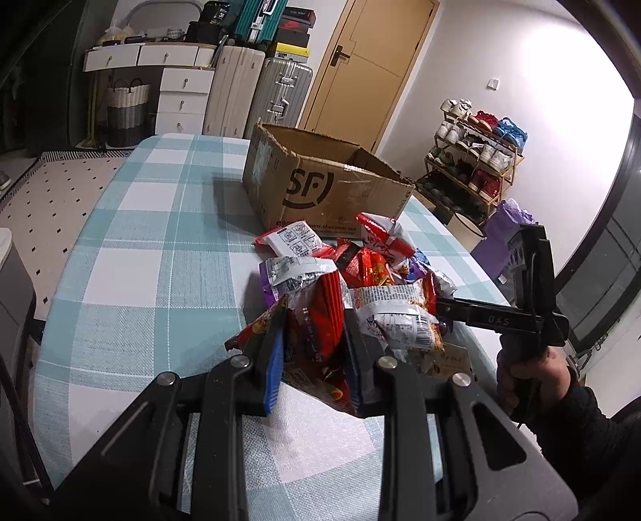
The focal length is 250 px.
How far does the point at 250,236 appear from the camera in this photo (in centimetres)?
36.8

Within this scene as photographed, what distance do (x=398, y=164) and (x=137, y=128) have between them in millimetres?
3146

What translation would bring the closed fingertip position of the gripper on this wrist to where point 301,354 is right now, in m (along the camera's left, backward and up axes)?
(0.006, 0.026, -0.008)

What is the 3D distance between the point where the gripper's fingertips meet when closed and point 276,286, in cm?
11.8

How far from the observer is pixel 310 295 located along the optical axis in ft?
0.348

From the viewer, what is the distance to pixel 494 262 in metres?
1.751

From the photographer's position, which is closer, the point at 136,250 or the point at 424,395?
the point at 424,395

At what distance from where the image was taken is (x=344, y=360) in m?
0.094

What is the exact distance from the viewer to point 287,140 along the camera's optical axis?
18.25 inches

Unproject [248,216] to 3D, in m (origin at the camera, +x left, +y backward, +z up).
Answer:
(0.113, -0.403, 0.069)

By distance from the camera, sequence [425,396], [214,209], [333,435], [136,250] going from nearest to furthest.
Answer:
1. [425,396]
2. [333,435]
3. [136,250]
4. [214,209]

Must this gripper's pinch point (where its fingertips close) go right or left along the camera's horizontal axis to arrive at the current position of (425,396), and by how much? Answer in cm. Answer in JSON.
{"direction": "right", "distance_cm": 3.4}

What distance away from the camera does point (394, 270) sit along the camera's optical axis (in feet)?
1.065

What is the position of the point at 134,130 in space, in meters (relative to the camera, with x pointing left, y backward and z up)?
(1.539, -1.471, 1.083)

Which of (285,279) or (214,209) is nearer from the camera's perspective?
(285,279)

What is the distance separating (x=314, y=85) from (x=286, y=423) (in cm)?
312.8

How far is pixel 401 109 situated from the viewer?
2970 mm

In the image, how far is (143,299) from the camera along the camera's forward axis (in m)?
0.225

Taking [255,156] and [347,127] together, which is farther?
[347,127]

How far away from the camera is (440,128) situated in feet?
6.787

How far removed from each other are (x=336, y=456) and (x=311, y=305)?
0.168 m

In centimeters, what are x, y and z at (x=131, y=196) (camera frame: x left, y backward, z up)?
(32.4, -33.7, 10.8)

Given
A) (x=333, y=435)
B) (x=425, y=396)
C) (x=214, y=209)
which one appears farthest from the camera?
(x=214, y=209)

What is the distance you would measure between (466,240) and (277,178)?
1854 mm

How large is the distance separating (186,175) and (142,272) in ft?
0.891

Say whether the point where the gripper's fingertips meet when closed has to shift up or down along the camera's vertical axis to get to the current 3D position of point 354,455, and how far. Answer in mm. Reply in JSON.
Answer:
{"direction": "down", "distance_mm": 144}

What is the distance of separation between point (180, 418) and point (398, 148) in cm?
366.4
